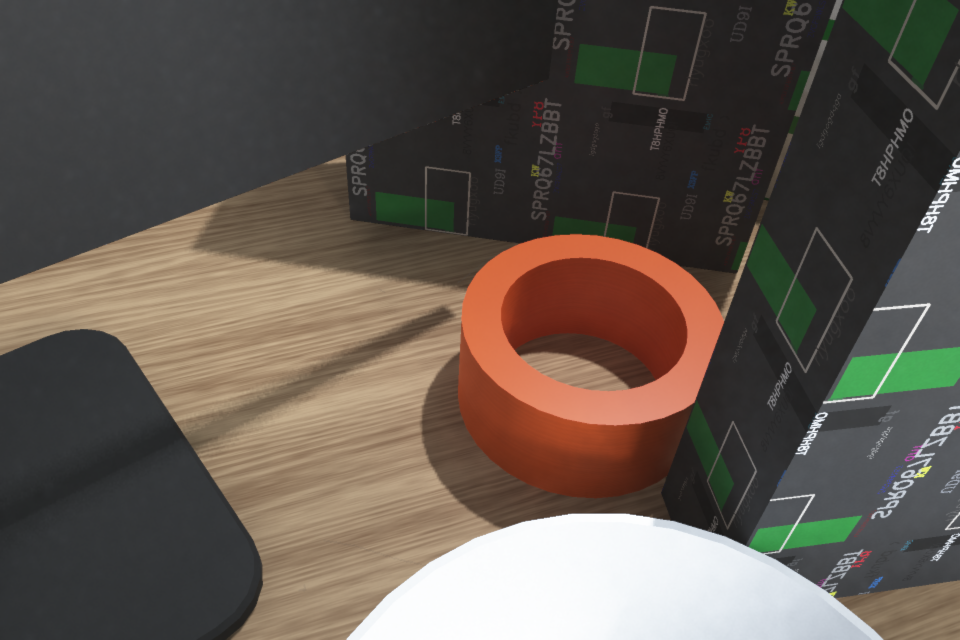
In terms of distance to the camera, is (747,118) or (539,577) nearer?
(539,577)

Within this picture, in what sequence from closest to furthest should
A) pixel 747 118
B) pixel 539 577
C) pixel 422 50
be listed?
pixel 539 577
pixel 422 50
pixel 747 118

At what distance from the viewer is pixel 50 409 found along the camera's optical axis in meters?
0.34

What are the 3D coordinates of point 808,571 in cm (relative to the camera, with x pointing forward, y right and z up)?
(28.7, 11.3, -8.7)

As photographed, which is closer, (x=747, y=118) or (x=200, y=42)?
(x=200, y=42)

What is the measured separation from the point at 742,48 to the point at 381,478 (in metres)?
0.23

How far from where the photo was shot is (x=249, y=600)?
0.29 meters

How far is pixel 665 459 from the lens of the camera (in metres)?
0.33

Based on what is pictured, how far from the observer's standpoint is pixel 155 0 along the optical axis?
8.81 inches

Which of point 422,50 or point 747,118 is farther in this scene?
point 747,118

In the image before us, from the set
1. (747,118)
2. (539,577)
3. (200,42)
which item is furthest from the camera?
(747,118)

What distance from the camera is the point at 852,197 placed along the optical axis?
19.4 centimetres

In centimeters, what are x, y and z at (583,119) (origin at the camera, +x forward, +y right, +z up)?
(38.5, 4.8, 9.3)

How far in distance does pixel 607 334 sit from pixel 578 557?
14.5 cm

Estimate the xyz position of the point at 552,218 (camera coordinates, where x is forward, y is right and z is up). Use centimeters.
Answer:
(42.8, 3.7, 5.2)

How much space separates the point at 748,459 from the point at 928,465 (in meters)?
0.05

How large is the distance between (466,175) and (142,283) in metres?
0.17

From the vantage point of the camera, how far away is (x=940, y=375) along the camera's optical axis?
21.4cm

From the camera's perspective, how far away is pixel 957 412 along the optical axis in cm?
22.8

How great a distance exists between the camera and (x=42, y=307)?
0.39m

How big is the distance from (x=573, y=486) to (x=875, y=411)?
5.31 inches

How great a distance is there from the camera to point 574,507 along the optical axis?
33.1cm

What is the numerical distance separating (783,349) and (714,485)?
0.07 meters
